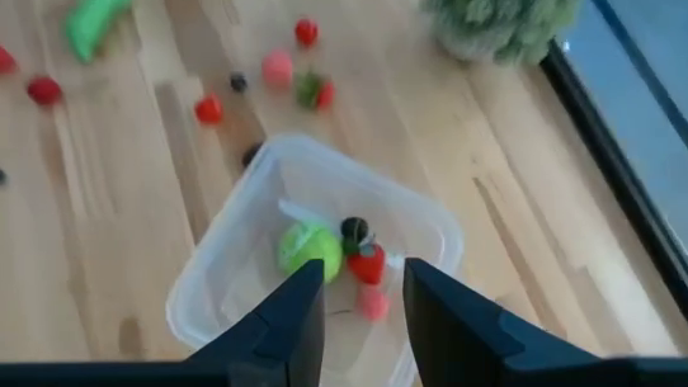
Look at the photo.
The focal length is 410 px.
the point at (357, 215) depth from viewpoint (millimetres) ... 379
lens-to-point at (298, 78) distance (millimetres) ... 421
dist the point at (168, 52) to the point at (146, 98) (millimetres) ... 57
